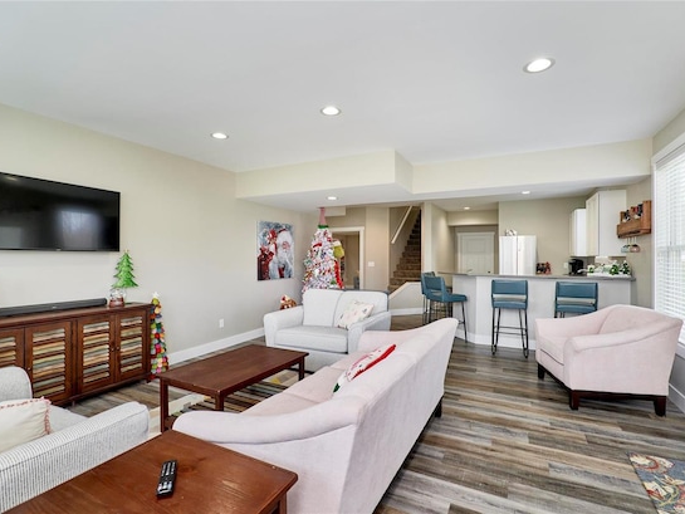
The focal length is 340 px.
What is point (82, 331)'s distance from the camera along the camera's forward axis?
302 cm

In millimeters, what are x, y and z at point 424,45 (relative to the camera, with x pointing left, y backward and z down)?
(-498, -2064, -1285)

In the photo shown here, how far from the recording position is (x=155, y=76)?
2.42m

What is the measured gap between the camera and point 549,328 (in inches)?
143

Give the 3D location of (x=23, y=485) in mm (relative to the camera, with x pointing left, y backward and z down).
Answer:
(961, -1028, 689)

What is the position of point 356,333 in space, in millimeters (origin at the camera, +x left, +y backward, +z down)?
(-144, -3491, 789)

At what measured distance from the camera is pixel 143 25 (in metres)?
1.90

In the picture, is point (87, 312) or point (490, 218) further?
point (490, 218)

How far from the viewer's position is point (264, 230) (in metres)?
5.70

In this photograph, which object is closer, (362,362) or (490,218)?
(362,362)

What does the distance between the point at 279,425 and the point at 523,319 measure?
4735mm

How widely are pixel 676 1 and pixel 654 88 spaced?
111 centimetres

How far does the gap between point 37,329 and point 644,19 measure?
180 inches

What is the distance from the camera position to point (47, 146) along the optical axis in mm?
3130

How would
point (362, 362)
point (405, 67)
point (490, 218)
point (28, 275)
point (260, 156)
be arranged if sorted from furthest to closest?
point (490, 218)
point (260, 156)
point (28, 275)
point (405, 67)
point (362, 362)

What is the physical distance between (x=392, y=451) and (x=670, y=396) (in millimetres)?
3175

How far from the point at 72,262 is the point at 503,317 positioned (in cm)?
544

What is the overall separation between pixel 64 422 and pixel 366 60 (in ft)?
8.77

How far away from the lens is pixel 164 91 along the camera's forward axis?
104 inches

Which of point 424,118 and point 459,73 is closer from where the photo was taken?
point 459,73

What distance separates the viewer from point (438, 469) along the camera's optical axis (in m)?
2.13

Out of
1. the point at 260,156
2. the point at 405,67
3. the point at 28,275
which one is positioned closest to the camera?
the point at 405,67

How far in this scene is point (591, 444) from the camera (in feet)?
7.96
